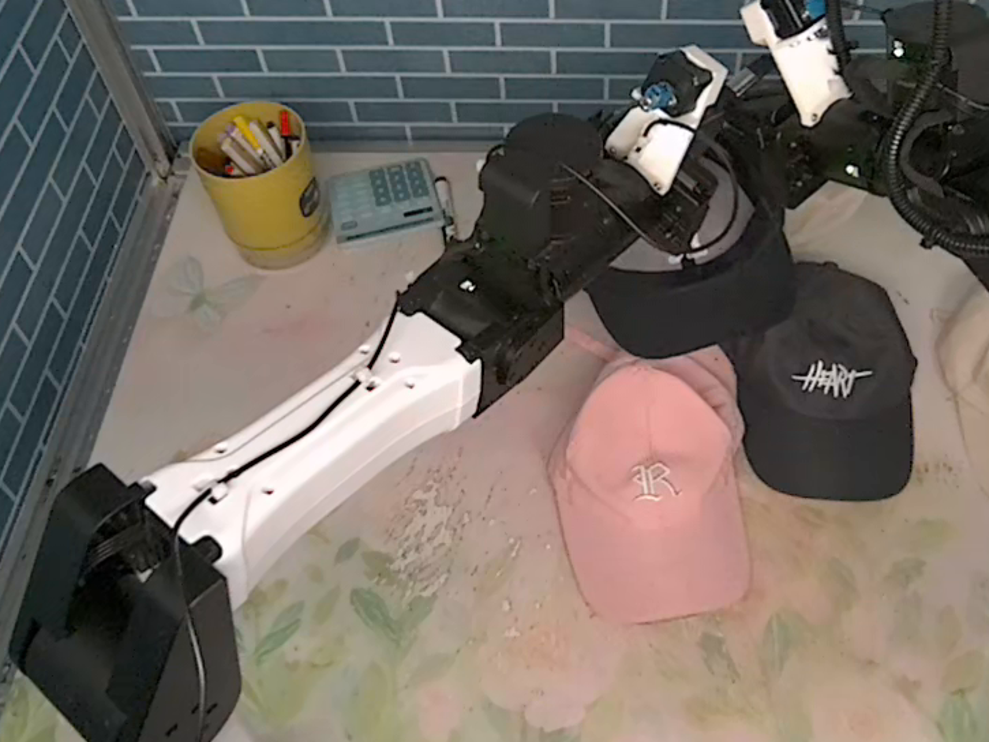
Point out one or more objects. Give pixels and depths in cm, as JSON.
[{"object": "teal desk calculator", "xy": [368, 203], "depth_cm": 114.9}, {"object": "yellow pen holder cup", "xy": [255, 161], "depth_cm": 107.8}]
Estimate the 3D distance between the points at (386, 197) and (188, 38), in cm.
28.8
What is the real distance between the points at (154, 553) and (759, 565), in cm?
57.9
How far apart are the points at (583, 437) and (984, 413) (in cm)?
40.0
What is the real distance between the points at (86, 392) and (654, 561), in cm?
63.1
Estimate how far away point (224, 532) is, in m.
0.45
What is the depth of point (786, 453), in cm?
97.6
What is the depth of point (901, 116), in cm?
58.3
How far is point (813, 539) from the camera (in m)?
0.92
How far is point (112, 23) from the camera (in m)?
1.11
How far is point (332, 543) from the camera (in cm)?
91.3
